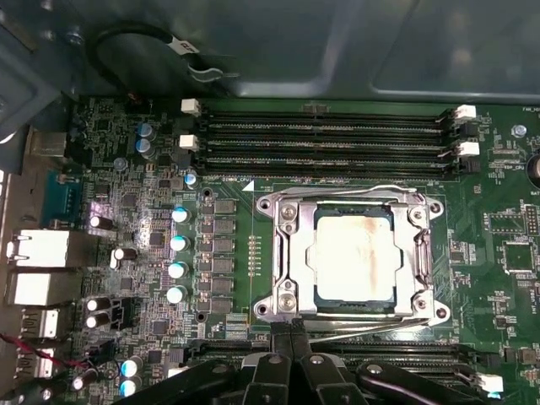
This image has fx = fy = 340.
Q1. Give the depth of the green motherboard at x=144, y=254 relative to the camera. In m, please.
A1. 0.179 m

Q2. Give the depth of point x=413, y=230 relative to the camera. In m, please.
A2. 0.176 m

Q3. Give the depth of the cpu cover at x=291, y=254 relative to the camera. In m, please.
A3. 0.175 m

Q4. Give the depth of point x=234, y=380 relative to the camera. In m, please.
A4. 0.104 m

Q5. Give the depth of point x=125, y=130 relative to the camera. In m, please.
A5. 0.191 m

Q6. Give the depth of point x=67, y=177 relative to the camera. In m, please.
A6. 0.183 m

